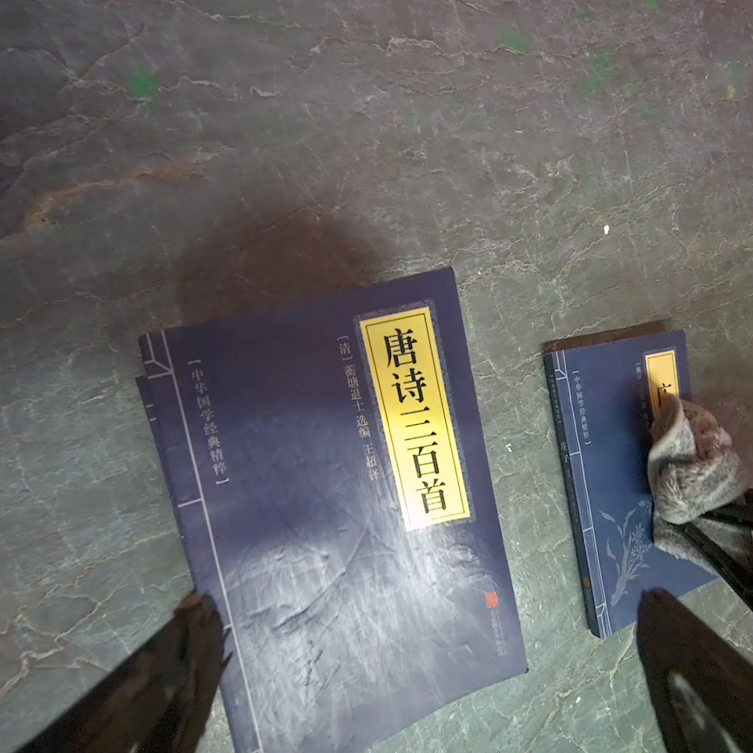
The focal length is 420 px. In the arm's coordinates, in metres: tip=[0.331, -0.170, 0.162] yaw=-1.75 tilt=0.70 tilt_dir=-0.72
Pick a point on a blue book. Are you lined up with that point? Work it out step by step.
Blue book: at (608, 515)
Where the gripper would land if it went straight down: (342, 524)
Offset right in the image ≈ 0.195 m
Offset up in the image ≈ -0.018 m (measured in the arm's xy plane; from this camera angle, the point appears above the landing spot)
Image right, in the arm's axes = (cos(yaw), sin(yaw)) = (cos(-1.75), sin(-1.75)) = (-0.178, -0.984)
Image up, in the arm's axes = (-sin(yaw), cos(yaw)) = (0.984, -0.178)
Move = offset right × image right + offset up × image up = 0.195 × (-0.178, -0.984) + (-0.018) × (0.984, -0.178) = (-0.052, -0.189) m
New position = tip + move = (0.331, -0.170) + (-0.052, -0.189) = (0.279, -0.359) m
Length of the move = √((-0.052)² + (-0.189)²) = 0.196 m
Lined up (within 0.02 m)? 0.196 ≥ 0.02, so no
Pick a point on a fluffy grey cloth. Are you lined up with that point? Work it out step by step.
Fluffy grey cloth: at (693, 469)
Where the gripper would land if it went straight down: (342, 524)
Offset right in the image ≈ 0.231 m
Offset up in the image ≈ 0.012 m
Image right, in the arm's axes = (cos(yaw), sin(yaw)) = (cos(-1.75), sin(-1.75)) = (-0.178, -0.984)
Image up, in the arm's axes = (-sin(yaw), cos(yaw)) = (0.984, -0.178)
Move = offset right × image right + offset up × image up = 0.231 × (-0.178, -0.984) + 0.012 × (0.984, -0.178) = (-0.029, -0.229) m
New position = tip + move = (0.331, -0.170) + (-0.029, -0.229) = (0.302, -0.399) m
Length of the move = √((-0.029)² + (-0.229)²) = 0.231 m
Lined up (within 0.02 m)? 0.231 ≥ 0.02, so no
